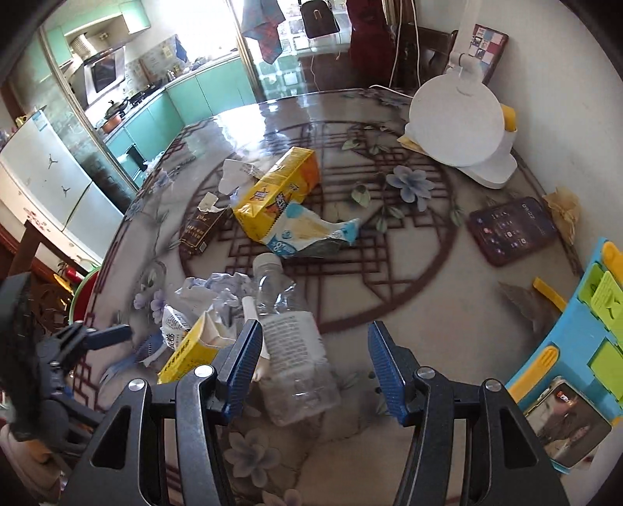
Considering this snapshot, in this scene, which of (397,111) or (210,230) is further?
(397,111)

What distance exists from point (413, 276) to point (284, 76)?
3.818ft

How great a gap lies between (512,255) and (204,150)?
63.0 cm

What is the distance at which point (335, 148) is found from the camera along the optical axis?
387mm

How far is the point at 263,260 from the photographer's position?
0.254 metres

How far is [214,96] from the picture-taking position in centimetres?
204.1

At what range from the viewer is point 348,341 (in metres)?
0.226

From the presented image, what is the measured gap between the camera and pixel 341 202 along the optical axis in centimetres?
31.9

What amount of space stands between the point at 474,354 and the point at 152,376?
379 mm

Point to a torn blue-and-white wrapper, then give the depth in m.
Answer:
(312, 233), 0.283 m

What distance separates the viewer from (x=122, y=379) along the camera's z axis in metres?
0.239

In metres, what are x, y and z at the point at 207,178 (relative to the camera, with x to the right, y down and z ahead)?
(-0.205, -0.166, 0.419)

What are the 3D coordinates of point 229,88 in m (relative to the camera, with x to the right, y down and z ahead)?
(-0.894, -1.901, 1.987)

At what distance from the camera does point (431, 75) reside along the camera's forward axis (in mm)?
546

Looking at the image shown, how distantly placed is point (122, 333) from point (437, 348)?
305 millimetres

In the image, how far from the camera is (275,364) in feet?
0.562

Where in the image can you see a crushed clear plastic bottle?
(290, 339)

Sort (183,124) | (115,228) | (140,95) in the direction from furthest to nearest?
(183,124)
(140,95)
(115,228)

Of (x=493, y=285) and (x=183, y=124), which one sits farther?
(x=183, y=124)
